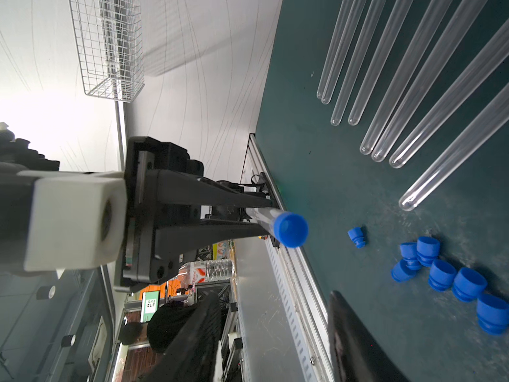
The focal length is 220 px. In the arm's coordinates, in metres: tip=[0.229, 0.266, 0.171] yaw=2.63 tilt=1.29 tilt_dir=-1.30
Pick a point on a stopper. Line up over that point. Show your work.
Stopper: pixel (289, 229)
Where the gripper would land: (481, 287)
Gap right in the picture ≈ 0.003 m
Gap up in the picture ≈ 0.030 m
Picture right, in the arm's axes = (cos(yaw), sin(yaw)) = (cos(2.63), sin(2.63)) = (-0.872, 0.490)
Picture up, in the arm's axes = (-sin(yaw), cos(yaw)) = (-0.490, -0.872)
Move = gap right · picture right + gap up · picture up = 0.003 · (-0.872, 0.490) + 0.030 · (-0.490, -0.872) = (-0.017, -0.025) m
Target = tip + move = (0.229, 0.266) + (-0.017, -0.025) = (0.212, 0.241) m
Length of the move = √((-0.017)² + (-0.025)²) = 0.030 m
Lined up before moving (within 0.02 m)? 0.030 ≥ 0.02, so no
